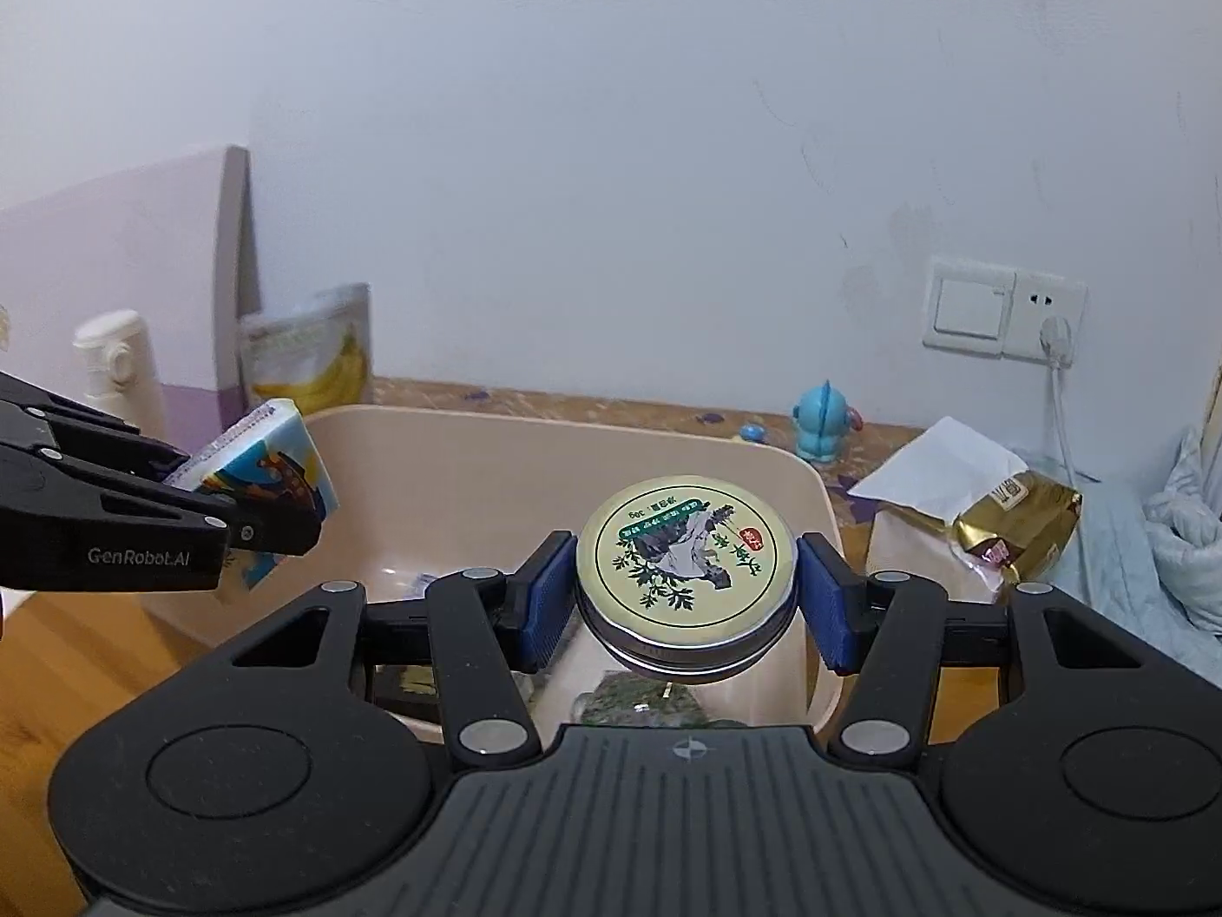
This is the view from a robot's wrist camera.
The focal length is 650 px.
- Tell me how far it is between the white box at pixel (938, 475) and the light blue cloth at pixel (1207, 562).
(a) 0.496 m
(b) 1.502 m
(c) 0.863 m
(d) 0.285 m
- d
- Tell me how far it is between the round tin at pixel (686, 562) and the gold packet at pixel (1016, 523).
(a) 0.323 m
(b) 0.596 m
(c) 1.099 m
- a
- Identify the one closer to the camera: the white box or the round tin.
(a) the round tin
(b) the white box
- a
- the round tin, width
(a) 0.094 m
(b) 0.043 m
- b
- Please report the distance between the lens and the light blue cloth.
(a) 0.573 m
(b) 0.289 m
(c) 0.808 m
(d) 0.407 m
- d
